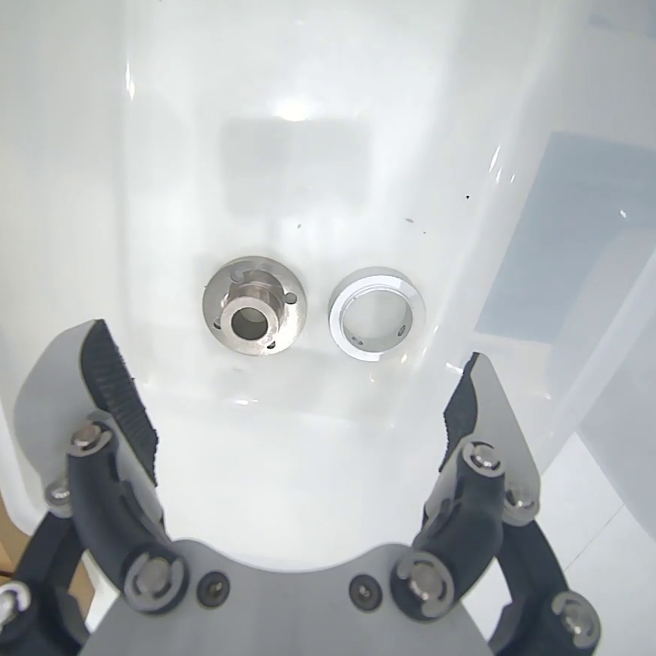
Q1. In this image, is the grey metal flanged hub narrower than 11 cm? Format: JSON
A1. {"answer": true}

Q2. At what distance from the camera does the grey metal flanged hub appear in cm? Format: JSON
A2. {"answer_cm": 18.2}

